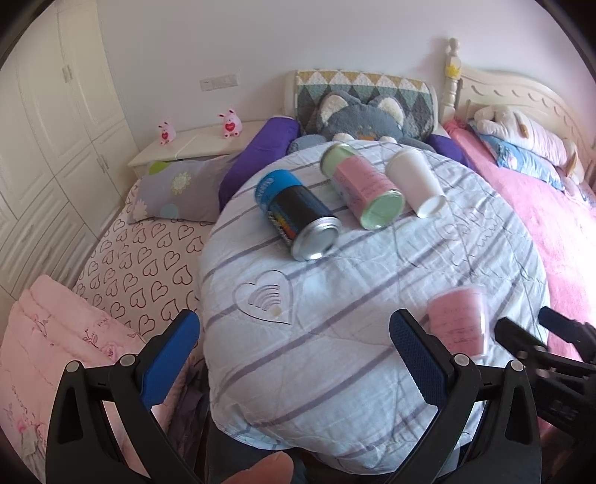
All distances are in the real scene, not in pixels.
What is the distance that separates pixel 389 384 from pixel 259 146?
805 mm

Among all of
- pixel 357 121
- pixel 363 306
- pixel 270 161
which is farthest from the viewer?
pixel 357 121

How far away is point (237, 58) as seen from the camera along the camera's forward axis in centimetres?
93.3

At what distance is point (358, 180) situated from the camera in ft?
0.89

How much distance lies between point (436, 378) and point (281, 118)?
1.09 m

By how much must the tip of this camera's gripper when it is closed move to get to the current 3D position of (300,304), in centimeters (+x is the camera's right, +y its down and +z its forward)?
(0.7, 2.6, 9.9)

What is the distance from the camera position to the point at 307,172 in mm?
383

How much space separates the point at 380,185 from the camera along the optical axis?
25.2cm

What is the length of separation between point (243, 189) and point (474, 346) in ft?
1.26

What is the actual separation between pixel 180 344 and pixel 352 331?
0.542 ft

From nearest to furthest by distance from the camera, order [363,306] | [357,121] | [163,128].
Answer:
[363,306], [357,121], [163,128]

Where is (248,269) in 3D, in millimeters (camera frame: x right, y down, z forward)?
(-51, 29, 262)

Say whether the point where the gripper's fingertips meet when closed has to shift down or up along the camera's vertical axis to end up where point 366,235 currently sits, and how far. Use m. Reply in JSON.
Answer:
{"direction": "up", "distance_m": 0.047}

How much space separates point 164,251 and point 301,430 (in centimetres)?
92.5

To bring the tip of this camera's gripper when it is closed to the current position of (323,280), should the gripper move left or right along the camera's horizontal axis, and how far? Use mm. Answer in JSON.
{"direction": "right", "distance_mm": 34}

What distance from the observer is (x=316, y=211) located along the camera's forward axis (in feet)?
0.77

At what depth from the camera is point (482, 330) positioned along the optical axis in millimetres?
137

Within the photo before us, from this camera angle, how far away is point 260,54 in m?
0.90

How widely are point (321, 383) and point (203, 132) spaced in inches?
58.07

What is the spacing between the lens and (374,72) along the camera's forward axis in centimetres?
85.7

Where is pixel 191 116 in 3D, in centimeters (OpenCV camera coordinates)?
(-68.1, -85.9, 125.5)

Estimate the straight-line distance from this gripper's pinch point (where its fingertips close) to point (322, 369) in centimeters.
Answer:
9.8

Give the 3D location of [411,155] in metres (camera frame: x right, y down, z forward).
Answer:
(0.175, -0.132, 0.290)

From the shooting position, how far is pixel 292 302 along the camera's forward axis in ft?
0.76

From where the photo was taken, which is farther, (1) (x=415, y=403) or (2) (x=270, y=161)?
(2) (x=270, y=161)

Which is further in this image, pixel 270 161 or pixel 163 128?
pixel 163 128

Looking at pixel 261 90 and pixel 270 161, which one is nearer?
pixel 270 161
